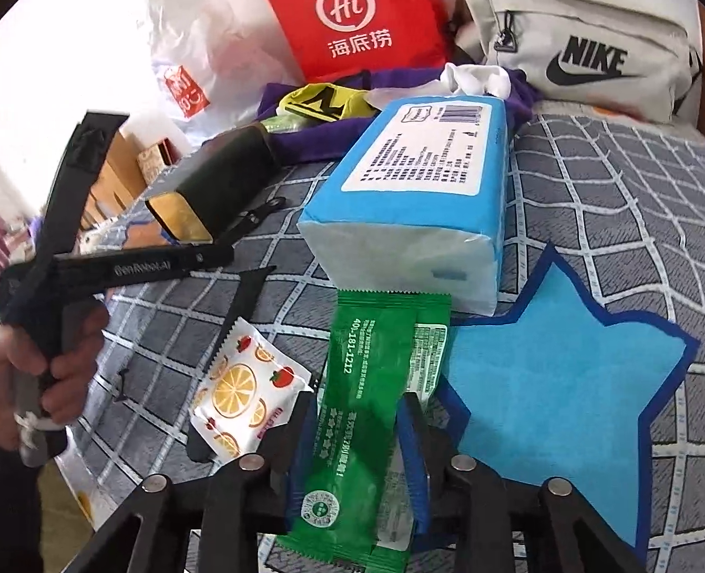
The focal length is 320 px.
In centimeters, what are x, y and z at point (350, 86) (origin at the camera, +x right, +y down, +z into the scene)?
(-0.3, -25.7, 35.8)

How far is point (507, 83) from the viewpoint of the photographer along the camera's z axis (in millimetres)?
240

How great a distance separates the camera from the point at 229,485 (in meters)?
0.062

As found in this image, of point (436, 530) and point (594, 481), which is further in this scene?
point (594, 481)

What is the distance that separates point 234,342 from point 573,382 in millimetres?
172

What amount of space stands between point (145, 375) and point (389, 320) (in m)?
0.176

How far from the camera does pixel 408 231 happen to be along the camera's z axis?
4.95 inches

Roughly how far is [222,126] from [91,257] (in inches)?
17.71

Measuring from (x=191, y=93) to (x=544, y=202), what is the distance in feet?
1.715

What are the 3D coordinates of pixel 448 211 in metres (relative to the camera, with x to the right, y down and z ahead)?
(0.037, -0.030, 0.121)

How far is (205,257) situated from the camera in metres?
0.215

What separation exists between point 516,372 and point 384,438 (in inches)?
2.48

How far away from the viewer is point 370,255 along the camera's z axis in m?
0.146

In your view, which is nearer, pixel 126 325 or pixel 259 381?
pixel 259 381

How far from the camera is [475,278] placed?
0.428ft

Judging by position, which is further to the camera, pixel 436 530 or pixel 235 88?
pixel 235 88

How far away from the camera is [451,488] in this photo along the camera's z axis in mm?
67

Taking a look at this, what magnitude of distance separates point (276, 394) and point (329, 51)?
0.480 m

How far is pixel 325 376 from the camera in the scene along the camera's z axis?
0.480 feet

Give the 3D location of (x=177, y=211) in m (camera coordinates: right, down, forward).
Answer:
(-0.157, -0.071, 0.257)

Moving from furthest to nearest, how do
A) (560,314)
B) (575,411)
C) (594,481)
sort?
(560,314) > (575,411) > (594,481)

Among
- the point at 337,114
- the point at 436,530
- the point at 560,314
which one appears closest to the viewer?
the point at 436,530

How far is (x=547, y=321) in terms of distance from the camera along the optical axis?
0.435ft
